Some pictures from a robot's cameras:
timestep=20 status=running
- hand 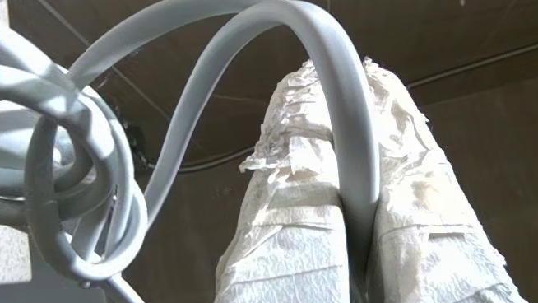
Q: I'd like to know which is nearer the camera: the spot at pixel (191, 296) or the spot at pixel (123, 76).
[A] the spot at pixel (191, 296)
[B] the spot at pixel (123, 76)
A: [B] the spot at pixel (123, 76)
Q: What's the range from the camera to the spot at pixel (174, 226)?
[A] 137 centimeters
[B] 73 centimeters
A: [A] 137 centimeters
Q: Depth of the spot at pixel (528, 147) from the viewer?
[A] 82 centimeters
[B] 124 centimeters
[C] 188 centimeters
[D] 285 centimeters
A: [B] 124 centimeters
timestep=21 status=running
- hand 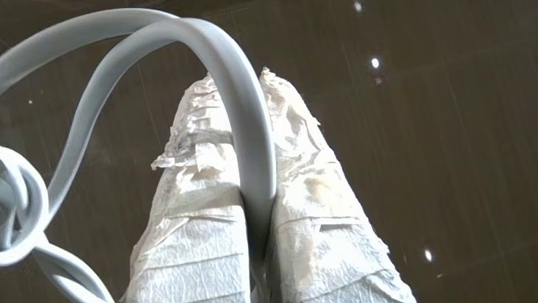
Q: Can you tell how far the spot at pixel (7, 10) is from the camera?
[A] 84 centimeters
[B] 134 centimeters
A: [A] 84 centimeters
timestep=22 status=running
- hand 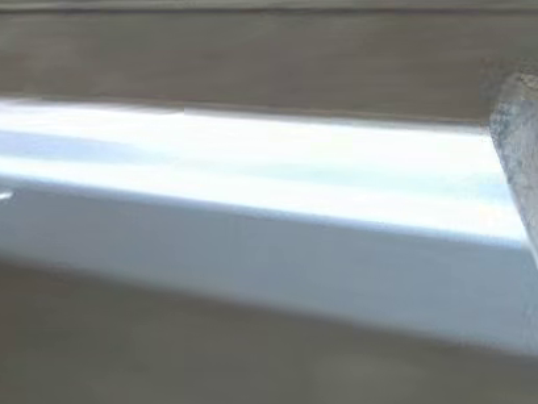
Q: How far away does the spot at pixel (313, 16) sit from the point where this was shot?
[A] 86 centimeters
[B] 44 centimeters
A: [B] 44 centimeters
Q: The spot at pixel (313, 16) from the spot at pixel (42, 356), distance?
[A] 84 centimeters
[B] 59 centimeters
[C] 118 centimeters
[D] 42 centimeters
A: [C] 118 centimeters
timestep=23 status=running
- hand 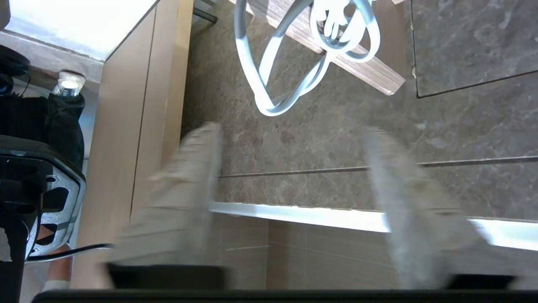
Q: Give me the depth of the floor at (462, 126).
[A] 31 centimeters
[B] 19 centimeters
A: [A] 31 centimeters
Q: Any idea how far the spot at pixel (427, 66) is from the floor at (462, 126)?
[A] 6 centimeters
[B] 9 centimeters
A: [B] 9 centimeters
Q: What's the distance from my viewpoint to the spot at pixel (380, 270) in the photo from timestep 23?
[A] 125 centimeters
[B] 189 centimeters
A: [A] 125 centimeters
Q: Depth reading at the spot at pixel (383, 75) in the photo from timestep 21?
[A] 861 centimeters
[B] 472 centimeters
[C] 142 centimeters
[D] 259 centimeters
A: [C] 142 centimeters
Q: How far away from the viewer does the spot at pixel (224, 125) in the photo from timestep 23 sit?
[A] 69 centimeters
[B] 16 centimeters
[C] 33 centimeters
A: [A] 69 centimeters
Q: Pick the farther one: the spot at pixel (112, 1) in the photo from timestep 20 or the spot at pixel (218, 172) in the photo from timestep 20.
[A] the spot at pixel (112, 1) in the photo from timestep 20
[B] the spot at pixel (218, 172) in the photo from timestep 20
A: [B] the spot at pixel (218, 172) in the photo from timestep 20
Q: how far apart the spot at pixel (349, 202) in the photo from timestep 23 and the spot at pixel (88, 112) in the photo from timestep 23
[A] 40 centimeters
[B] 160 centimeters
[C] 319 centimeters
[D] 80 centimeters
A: [B] 160 centimeters
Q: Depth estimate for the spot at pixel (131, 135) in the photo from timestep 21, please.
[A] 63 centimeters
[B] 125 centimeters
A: [B] 125 centimeters
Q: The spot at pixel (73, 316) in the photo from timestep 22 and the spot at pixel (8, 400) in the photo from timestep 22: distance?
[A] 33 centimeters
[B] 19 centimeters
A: [B] 19 centimeters
